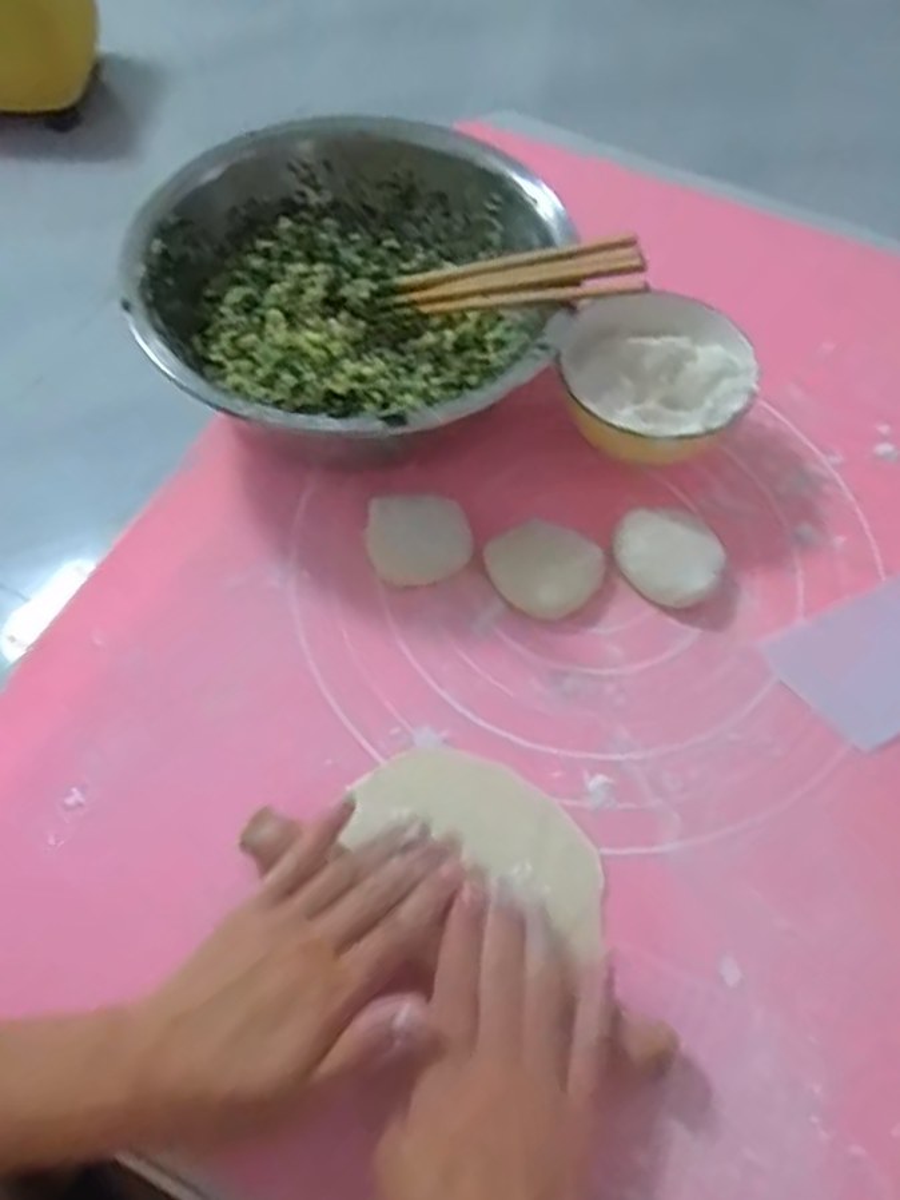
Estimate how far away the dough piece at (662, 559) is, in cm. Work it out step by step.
Endpoints: (613, 557), (726, 557)
Real span ≈ 6.6 cm
Span in the image = 726 - 613 = 113 px
Focal length ≈ 900 px
Distance from the camera = focal length * real span / span in the image = 900 * 6.6 / 113 = 52.6 cm
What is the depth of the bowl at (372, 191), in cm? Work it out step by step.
Endpoints: (124, 239), (575, 239)
Real span ≈ 28.1 cm
Span in the image = 575 - 124 = 451 px
Distance from the camera = focal length * real span / span in the image = 900 * 28.1 / 451 = 56.1 cm
